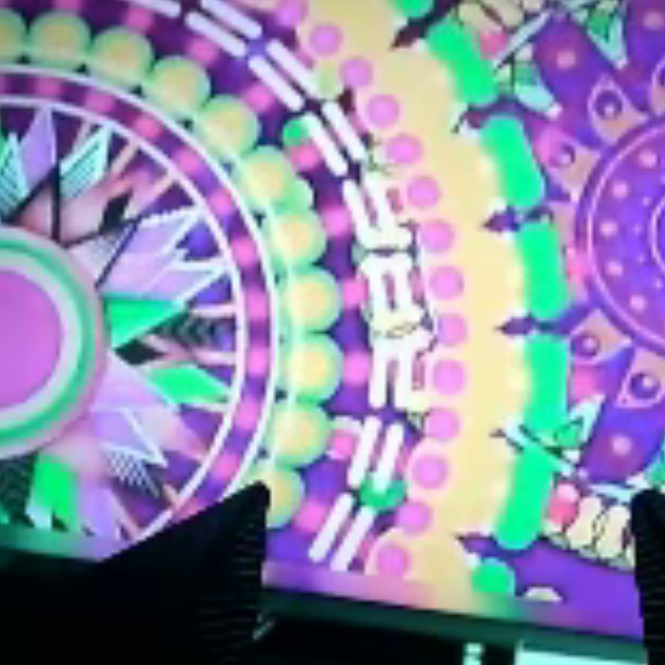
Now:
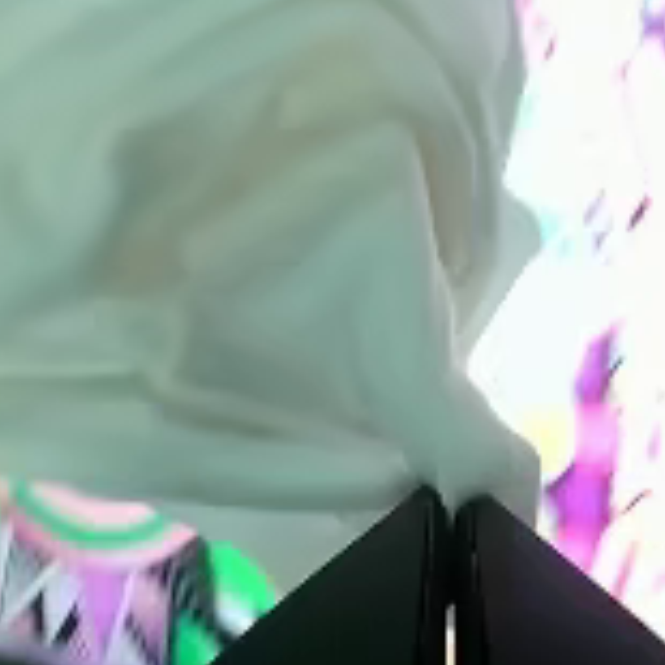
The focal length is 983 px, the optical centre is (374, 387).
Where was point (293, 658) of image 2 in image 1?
on the gripper
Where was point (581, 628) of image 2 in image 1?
on the gripper
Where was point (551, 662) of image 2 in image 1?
on the gripper
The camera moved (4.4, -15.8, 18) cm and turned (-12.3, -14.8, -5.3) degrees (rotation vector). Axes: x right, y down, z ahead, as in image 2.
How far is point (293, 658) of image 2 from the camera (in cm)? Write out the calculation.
Same point in image 1: it moves with the camera, so can't triangulate
Estimated depth ≈ 10.9 cm
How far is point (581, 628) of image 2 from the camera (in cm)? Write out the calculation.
Same point in image 1: it moves with the camera, so can't triangulate
Estimated depth ≈ 11.7 cm
